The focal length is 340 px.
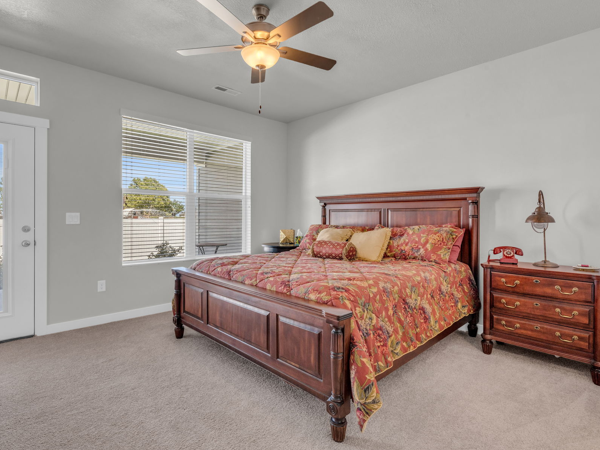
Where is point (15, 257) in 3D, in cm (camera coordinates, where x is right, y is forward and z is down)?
(-267, 317, 30)

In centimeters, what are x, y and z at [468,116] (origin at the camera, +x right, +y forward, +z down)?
(173, 351, -111)

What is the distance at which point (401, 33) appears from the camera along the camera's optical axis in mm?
2837

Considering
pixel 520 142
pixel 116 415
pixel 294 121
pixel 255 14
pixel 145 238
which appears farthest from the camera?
pixel 294 121

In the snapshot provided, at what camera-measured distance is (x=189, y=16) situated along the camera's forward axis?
2.57 meters

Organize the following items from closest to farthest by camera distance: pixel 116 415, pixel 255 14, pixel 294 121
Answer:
pixel 116 415
pixel 255 14
pixel 294 121

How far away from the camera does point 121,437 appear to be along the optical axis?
1.83m

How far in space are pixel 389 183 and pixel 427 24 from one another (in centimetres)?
182

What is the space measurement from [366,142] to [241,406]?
11.1 feet

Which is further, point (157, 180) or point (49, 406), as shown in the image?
point (157, 180)

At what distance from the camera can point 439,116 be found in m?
3.71

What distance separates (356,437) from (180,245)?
329 cm

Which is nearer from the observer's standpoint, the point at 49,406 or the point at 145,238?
the point at 49,406

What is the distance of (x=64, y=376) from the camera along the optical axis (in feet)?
8.15

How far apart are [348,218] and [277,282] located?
93.2 inches

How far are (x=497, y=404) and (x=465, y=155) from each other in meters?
2.34

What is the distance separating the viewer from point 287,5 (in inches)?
96.2

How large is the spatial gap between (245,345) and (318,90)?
3.06 metres

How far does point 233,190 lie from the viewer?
497 cm

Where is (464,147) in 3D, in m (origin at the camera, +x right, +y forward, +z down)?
(1.70, 3.55, -0.80)

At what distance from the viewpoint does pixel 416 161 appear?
391 cm

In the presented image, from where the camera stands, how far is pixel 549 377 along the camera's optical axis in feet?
8.25

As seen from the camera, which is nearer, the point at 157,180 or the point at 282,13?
the point at 282,13
